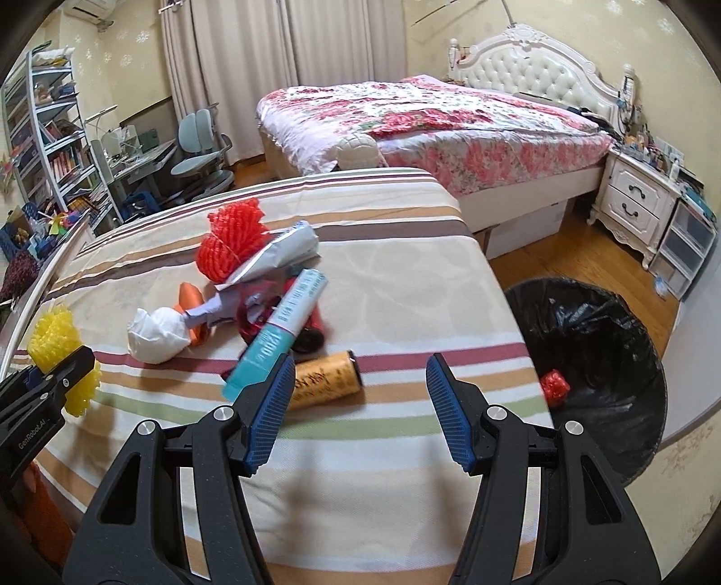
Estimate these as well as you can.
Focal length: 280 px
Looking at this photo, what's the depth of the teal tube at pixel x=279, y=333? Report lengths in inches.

5.8 inches

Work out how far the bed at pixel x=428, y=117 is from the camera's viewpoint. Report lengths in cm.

64.5 centimetres

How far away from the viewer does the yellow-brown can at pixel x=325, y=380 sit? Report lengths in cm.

13.6 centimetres

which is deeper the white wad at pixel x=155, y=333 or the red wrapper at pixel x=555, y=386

the red wrapper

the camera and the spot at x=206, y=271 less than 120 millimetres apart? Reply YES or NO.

NO

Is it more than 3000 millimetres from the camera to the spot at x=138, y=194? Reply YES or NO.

NO

